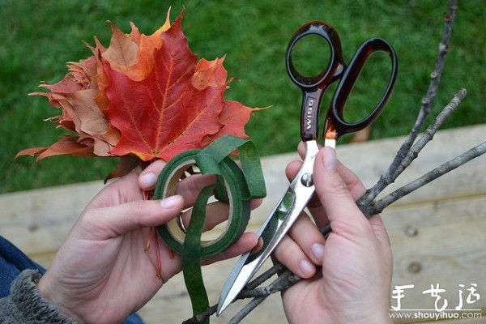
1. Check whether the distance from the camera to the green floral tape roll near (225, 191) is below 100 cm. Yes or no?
yes
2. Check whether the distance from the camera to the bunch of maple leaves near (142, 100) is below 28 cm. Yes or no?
no
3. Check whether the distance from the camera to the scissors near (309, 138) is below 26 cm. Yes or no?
no
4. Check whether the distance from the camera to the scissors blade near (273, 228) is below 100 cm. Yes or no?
yes
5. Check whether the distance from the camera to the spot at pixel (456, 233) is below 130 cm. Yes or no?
yes
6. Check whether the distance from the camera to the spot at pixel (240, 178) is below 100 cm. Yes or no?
yes
